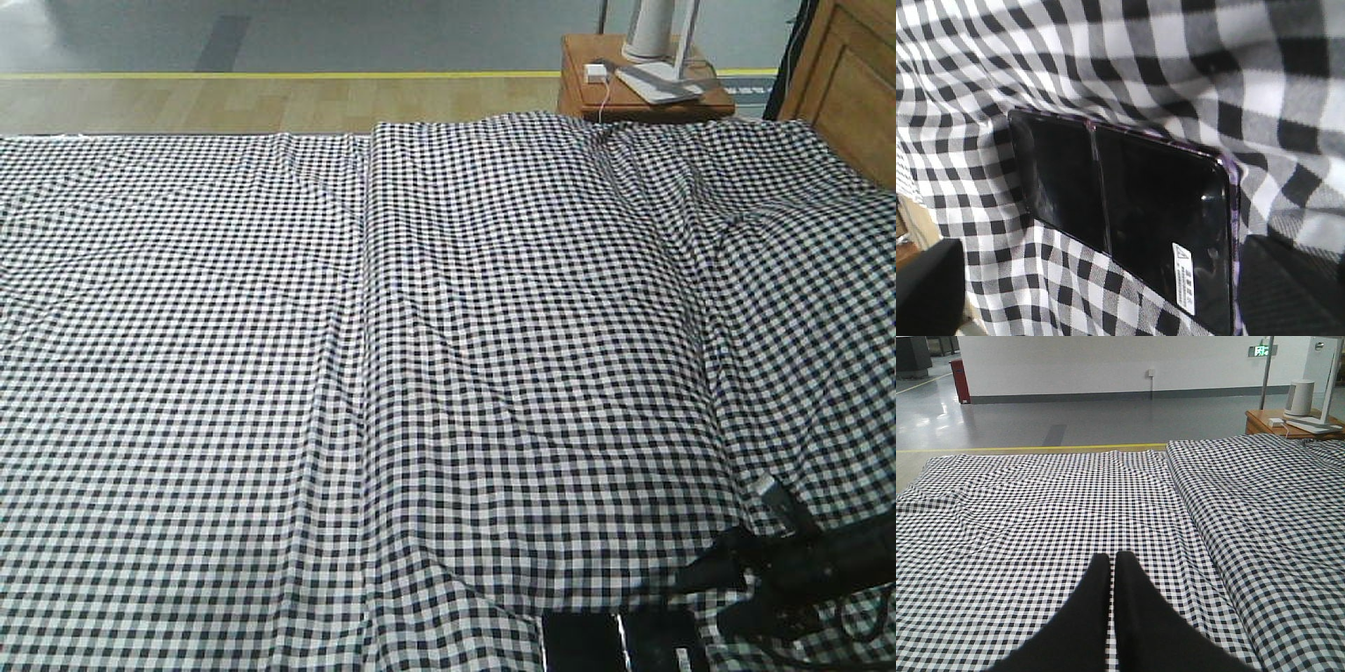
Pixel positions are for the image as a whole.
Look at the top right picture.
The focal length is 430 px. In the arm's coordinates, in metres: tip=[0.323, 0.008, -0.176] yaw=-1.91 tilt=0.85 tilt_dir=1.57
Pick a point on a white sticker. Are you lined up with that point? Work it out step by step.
White sticker: at (1182, 274)
Where the gripper would land if lowered straight down: (1194, 204)
Gap right in the image ≈ 0.001 m
Gap up in the image ≈ -0.031 m
Image right, in the arm's axes = (cos(yaw), sin(yaw)) = (cos(-1.91), sin(-1.91)) = (-0.333, -0.943)
Image up, in the arm's axes = (-sin(yaw), cos(yaw)) = (0.943, -0.333)
Move = gap right × image right + gap up × image up = 0.001 × (-0.333, -0.943) + (-0.031) × (0.943, -0.333) = (-0.030, 0.009) m
Goal = tip + move = (0.323, 0.008) + (-0.030, 0.009) = (0.293, 0.017) m
Distance to move = √((-0.030)² + 0.009²) = 0.031 m
Lined up (within 0.02 m)? 0.031 ≥ 0.02, so no
